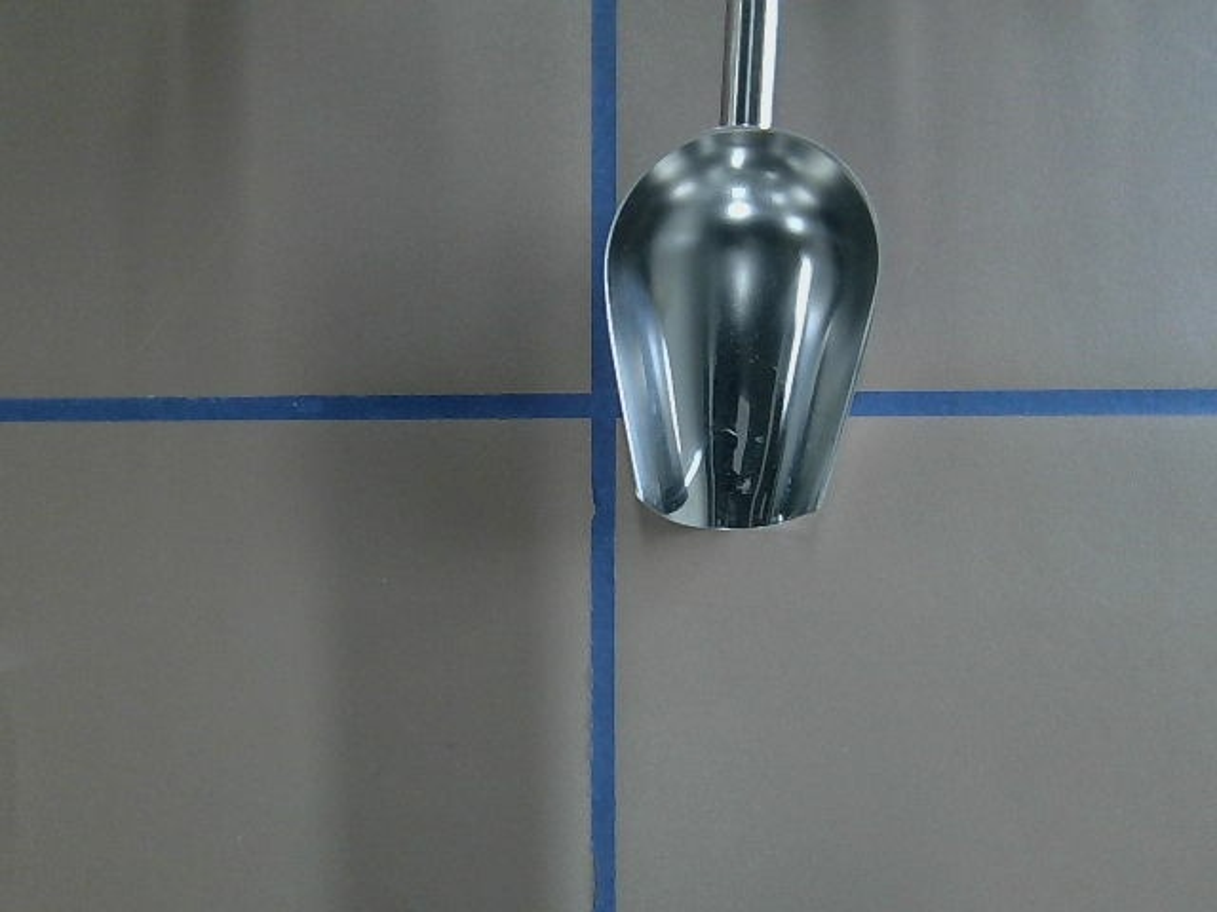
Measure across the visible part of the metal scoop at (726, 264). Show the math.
True size ≈ 9.5 cm
Opposite edges: (607, 264), (877, 264)
Size in pixels = 877 - 607 = 270 px
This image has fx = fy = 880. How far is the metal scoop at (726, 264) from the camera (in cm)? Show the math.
Distance from the camera = focal length * true size / size in pixels = 880 * 9.5 / 270 = 31.0 cm
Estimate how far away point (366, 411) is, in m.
0.361
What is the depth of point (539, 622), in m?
0.357
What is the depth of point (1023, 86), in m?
0.344
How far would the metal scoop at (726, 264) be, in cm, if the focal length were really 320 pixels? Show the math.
Distance from the camera = focal length * true size / size in pixels = 320 * 9.5 / 270 = 11.3 cm
